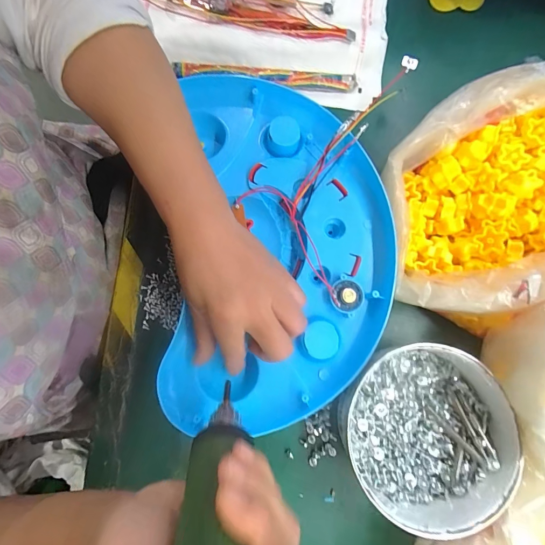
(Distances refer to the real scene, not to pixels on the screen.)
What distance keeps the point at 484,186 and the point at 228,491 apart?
32.1 cm

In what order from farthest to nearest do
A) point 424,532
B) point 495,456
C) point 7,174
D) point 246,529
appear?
point 495,456, point 424,532, point 7,174, point 246,529

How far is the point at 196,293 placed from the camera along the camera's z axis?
23.9 cm

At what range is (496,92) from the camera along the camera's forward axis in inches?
11.27

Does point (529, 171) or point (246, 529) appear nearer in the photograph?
point (246, 529)

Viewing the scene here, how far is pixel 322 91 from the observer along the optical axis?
36.7cm

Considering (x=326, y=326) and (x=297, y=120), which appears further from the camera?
(x=297, y=120)

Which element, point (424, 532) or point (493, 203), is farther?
point (493, 203)

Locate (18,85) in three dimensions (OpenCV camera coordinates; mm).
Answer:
(-173, -127, 207)

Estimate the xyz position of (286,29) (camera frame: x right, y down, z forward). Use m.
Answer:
(0.015, -0.277, 0.354)

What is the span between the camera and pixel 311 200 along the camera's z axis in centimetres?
31.4

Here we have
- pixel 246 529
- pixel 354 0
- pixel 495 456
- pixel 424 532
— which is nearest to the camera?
pixel 246 529

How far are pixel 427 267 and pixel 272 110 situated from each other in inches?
8.70

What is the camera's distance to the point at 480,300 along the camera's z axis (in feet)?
0.871

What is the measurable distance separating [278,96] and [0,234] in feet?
0.868

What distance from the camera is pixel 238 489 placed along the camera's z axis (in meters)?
0.161

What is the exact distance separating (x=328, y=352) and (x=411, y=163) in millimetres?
203

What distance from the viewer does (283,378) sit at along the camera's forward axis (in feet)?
0.953

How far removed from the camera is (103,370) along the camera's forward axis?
31.6 centimetres

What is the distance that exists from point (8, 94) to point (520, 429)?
17.28 inches

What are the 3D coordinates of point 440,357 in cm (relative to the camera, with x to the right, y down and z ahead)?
(16.1, 8.1, 31.1)

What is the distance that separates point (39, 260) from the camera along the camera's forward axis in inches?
7.66

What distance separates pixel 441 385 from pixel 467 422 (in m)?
0.035
